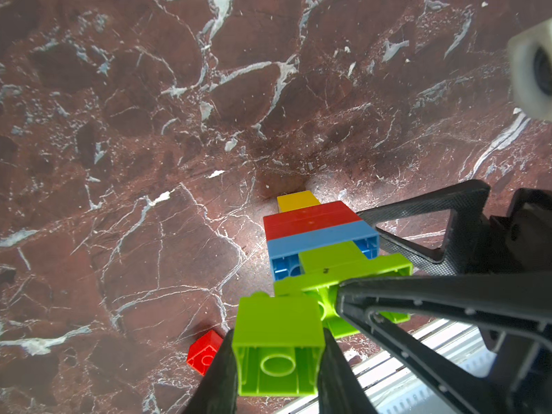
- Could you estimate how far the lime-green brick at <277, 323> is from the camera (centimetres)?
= 8.4
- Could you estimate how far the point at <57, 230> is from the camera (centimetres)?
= 20.6
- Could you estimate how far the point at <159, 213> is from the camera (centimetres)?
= 21.3
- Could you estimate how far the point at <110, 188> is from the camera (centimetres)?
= 20.1
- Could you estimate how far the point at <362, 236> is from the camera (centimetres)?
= 13.0
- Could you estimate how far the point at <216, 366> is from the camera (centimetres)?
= 7.3
